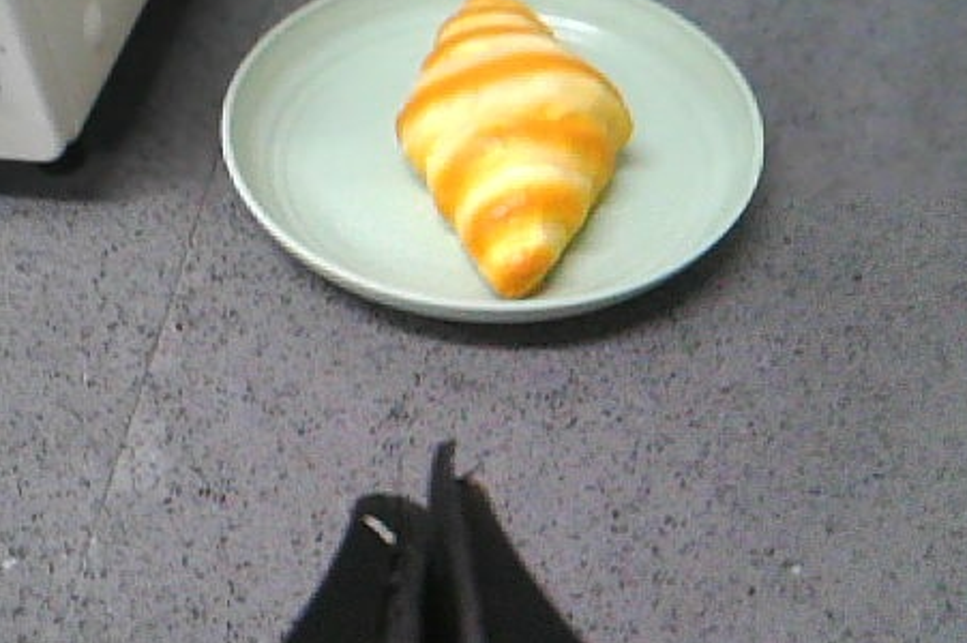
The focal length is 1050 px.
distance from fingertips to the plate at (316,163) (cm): 29.9
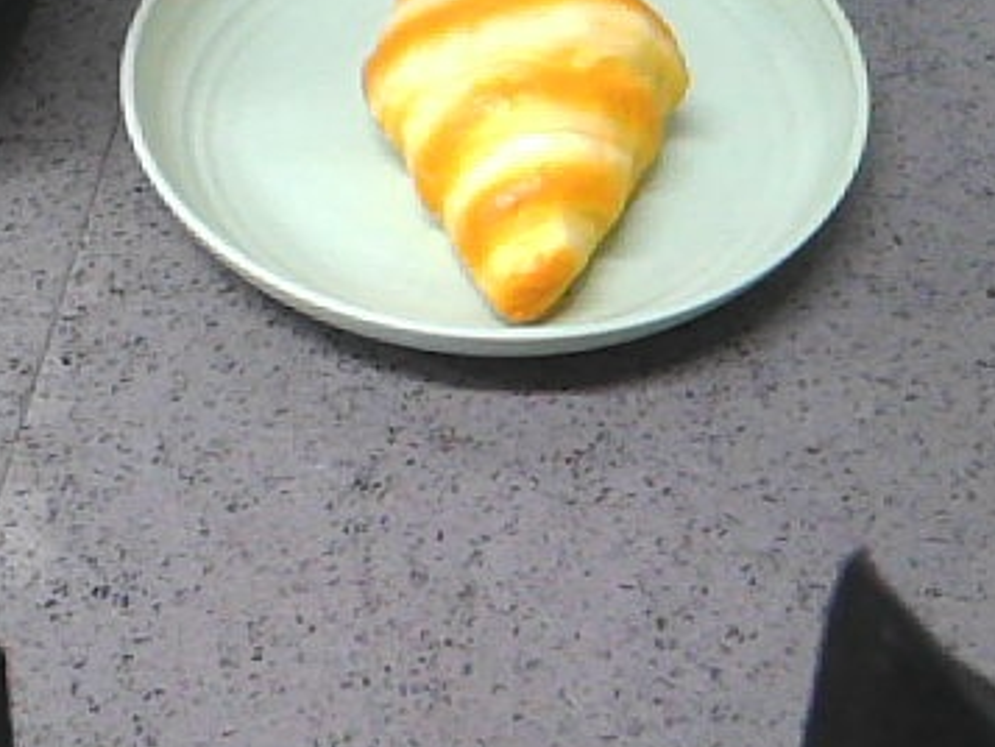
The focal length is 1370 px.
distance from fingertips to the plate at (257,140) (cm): 28.1
